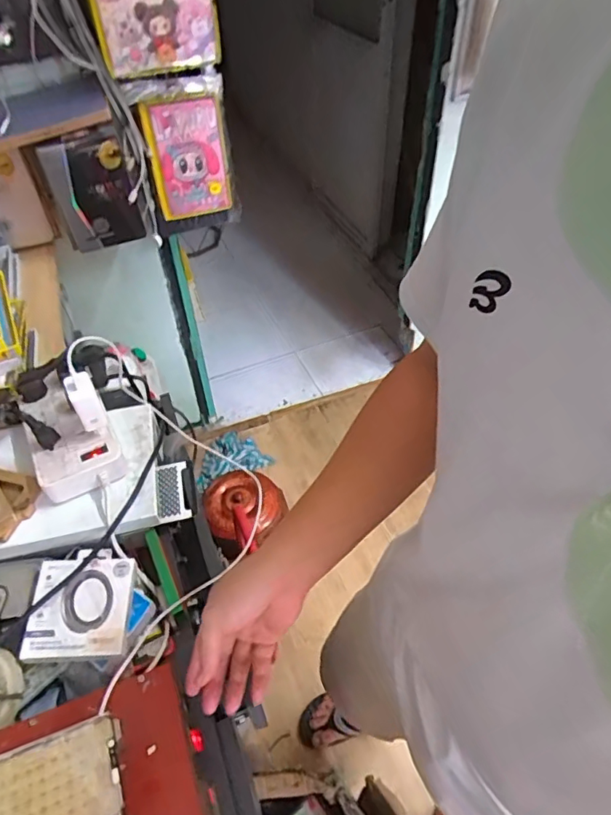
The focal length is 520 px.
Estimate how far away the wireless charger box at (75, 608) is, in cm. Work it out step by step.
Endpoints: (19, 659), (134, 560)
Real span ~ 16.8 cm
Span in pixels = sqrt((134 - 19)**2 + (659 - 560)**2) = 152 px
Distance from the camera = focal length * real span / span in pixels = 520 * 16.8 / 152 = 57.5 cm
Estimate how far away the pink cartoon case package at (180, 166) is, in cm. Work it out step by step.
Endpoints: (177, 98), (202, 215)
Real span ~ 24.7 cm
Span in pixels = sqrt((202 - 177)**2 + (215 - 98)**2) = 120 px
Distance from the camera = focal length * real span / span in pixels = 520 * 24.7 / 120 = 107.0 cm
